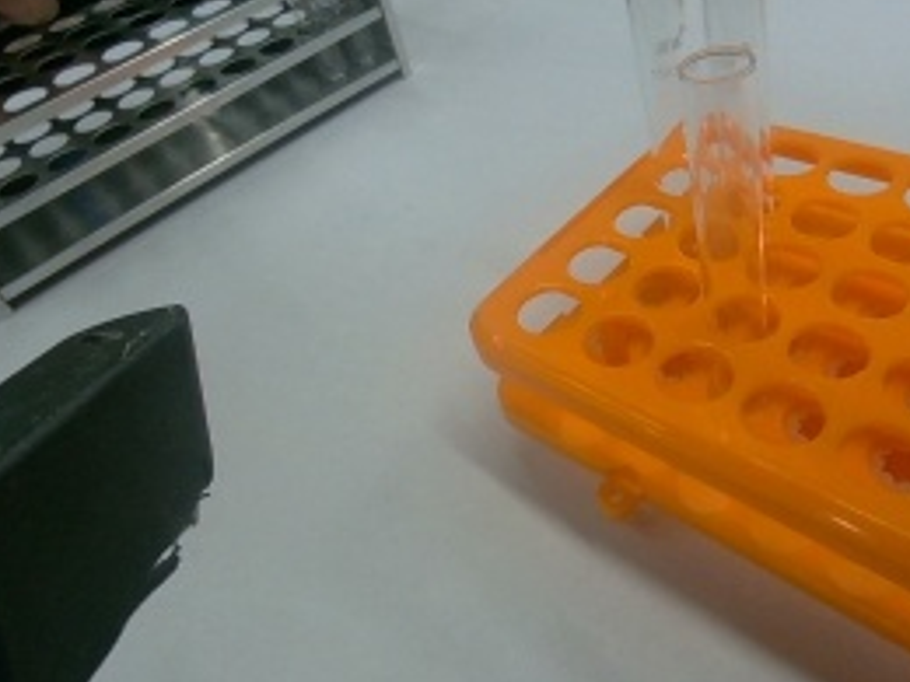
viewer distance to the test tube @ (x=719, y=82)	14.5 cm
the metal rack @ (x=113, y=117) vs the orange rack @ (x=757, y=421) closest	the orange rack
required jaw opening for the test tube @ (x=719, y=82)	1.4 cm
